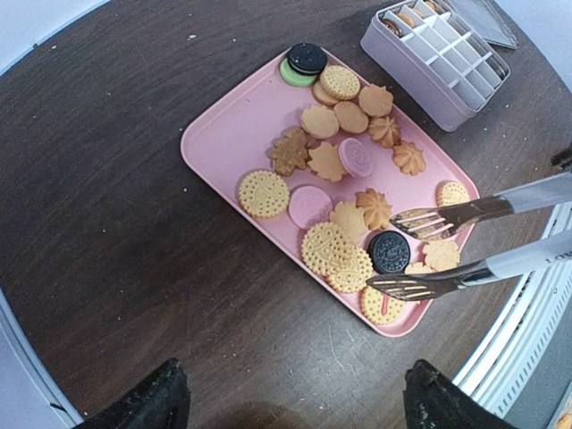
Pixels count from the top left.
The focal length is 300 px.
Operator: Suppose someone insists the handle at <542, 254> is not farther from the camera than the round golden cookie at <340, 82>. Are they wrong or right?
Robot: right
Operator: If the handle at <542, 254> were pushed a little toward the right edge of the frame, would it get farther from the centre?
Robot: yes
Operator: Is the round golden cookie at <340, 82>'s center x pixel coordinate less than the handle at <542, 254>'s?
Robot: yes
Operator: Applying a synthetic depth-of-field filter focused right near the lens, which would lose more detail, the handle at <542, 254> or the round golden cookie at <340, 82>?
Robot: the round golden cookie
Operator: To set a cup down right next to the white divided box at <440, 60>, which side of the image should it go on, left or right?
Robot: right
